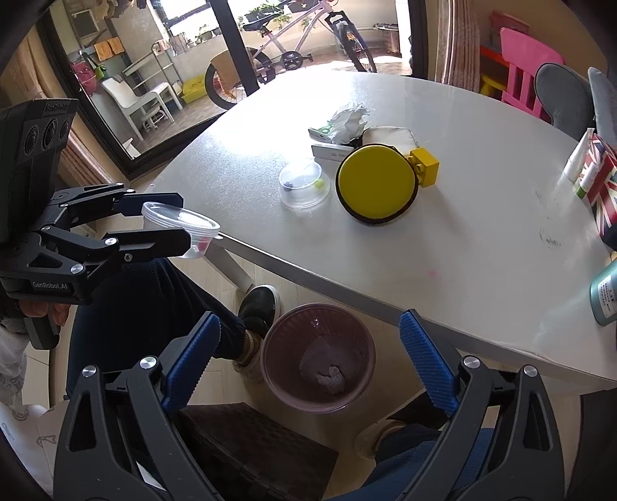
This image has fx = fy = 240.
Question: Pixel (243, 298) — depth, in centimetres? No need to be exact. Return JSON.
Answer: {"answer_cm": 73}

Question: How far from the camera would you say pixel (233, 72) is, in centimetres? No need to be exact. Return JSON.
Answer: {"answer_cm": 118}

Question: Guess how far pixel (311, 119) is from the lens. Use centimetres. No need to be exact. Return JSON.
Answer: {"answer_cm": 36}

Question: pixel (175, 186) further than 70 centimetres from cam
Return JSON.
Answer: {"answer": false}

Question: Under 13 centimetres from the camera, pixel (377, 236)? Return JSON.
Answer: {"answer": false}

